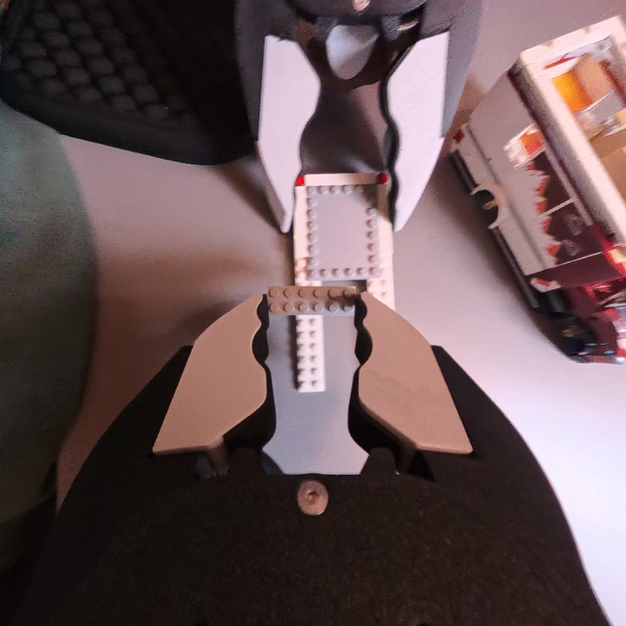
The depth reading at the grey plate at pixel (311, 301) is 5.6 in.
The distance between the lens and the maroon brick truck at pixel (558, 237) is 6.1 in.
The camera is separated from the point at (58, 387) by 5.7 in.
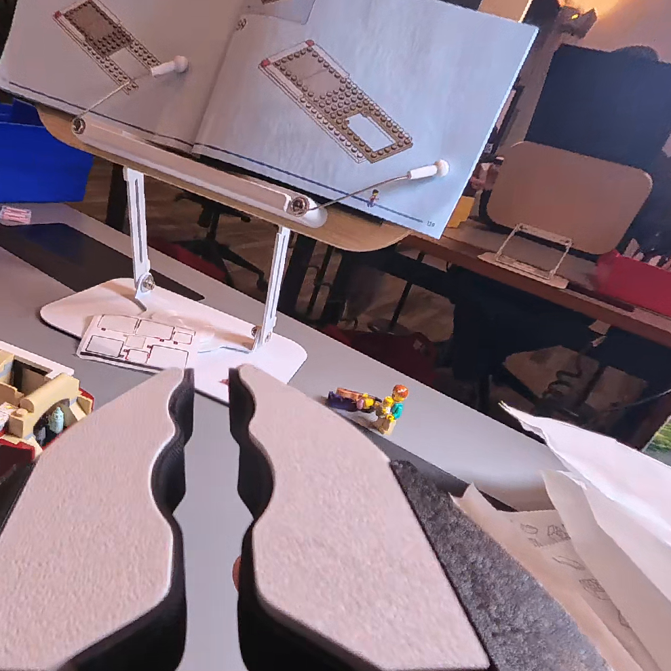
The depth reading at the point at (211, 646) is 9.0 in.
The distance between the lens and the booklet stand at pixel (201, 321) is 20.9 in.
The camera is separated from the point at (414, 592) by 2.9 in.
